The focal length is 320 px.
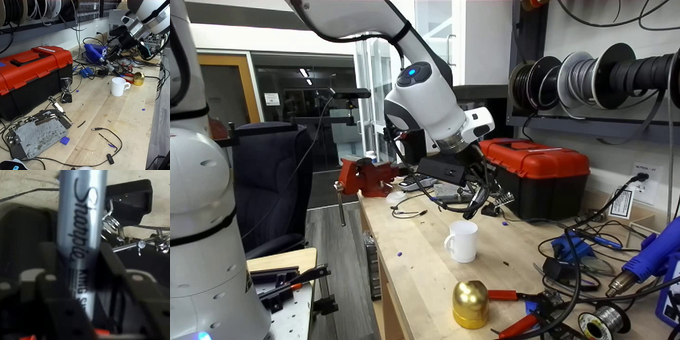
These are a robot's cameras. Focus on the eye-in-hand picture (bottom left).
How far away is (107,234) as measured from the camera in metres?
0.438

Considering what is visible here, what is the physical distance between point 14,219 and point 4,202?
0.030 meters

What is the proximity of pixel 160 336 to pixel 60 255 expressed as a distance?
0.230ft

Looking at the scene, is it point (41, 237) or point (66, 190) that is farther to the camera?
point (41, 237)

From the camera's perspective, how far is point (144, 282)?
13.4 cm

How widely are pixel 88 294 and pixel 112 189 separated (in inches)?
10.44

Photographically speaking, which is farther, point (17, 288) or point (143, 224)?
point (143, 224)

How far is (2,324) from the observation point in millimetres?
115

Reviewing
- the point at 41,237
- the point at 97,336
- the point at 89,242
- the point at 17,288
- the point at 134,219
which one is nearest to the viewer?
the point at 97,336

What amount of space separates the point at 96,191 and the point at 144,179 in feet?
0.908

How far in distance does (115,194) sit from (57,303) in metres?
0.318

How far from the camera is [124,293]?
0.141 m

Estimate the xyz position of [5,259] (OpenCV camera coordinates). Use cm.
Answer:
(-9.4, 0.5, 37.4)

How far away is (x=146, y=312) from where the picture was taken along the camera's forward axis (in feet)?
0.367

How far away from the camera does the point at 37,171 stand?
366 mm

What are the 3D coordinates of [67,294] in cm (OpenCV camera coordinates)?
(-0.7, 1.4, 11.8)

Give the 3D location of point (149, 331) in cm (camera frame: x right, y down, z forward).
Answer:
(1.9, 2.4, 10.9)

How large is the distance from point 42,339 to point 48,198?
1.081ft

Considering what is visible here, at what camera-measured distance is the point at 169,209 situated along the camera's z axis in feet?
1.549

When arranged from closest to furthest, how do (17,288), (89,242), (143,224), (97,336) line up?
(97,336), (17,288), (89,242), (143,224)

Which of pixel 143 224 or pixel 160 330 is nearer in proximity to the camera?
pixel 160 330

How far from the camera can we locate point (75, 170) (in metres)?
0.137

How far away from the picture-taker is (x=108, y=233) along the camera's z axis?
0.438 metres
